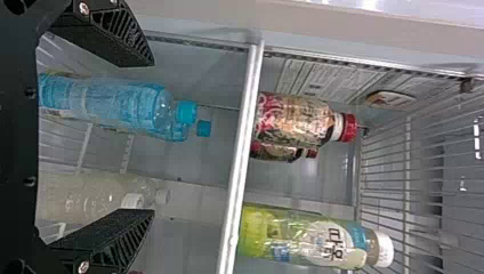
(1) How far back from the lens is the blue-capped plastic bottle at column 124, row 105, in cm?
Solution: 30.7 centimeters
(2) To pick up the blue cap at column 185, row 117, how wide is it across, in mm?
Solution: 26 millimeters
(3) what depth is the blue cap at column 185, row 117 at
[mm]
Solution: 323 millimeters
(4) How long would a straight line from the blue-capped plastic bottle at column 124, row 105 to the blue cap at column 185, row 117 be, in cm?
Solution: 7.5 centimeters
